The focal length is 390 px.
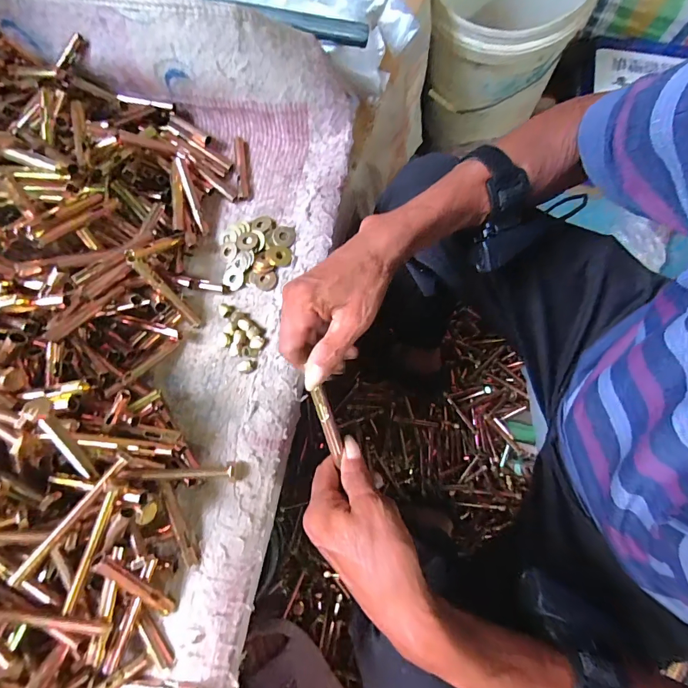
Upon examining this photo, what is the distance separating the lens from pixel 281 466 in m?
0.374

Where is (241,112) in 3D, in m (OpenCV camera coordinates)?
(-0.121, -0.275, 0.457)

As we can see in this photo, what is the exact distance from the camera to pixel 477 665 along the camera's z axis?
0.781ft

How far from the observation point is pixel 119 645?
316 mm

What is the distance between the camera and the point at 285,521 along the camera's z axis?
773 mm

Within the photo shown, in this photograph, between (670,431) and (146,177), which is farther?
(146,177)

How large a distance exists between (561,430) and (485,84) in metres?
0.756

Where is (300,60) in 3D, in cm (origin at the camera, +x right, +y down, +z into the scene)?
(-4.8, -31.4, 42.8)

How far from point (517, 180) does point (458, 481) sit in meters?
0.635

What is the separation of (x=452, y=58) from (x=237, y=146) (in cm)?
62.2

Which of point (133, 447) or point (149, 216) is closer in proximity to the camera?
point (133, 447)

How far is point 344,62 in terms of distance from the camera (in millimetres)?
494

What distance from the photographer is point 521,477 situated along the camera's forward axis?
79.6 centimetres

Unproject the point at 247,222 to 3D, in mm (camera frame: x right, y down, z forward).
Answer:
(-111, -140, 445)

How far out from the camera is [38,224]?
338mm

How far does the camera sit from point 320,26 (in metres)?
0.470

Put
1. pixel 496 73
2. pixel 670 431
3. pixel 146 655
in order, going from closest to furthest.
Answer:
pixel 670 431 → pixel 146 655 → pixel 496 73

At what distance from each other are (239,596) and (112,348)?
260 mm

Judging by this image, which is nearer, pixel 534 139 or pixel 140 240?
pixel 534 139

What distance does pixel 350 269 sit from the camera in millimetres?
308

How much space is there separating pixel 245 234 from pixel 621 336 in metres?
0.418

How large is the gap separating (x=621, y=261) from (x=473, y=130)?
2.204 feet

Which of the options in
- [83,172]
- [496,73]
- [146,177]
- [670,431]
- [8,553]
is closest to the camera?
[670,431]
